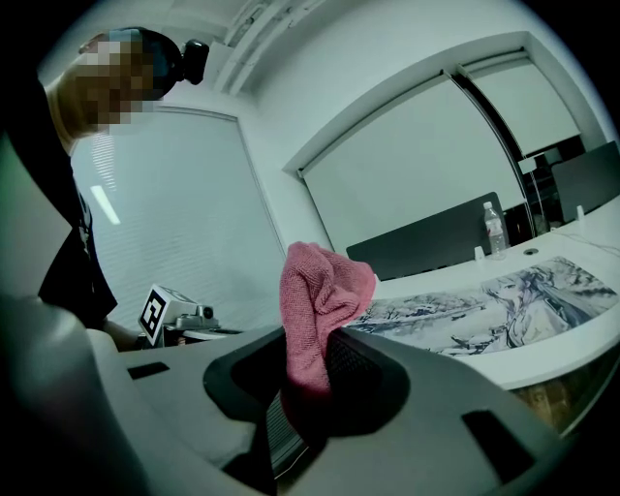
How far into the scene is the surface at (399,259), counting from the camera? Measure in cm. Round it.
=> 67 cm
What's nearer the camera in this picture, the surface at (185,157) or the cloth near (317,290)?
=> the cloth near (317,290)
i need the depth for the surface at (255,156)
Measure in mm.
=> 915 mm
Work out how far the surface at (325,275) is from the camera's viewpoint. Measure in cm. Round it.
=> 9 cm
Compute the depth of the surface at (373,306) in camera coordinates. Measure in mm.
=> 557 mm
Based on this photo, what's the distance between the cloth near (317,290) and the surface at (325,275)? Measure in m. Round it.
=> 0.01 m
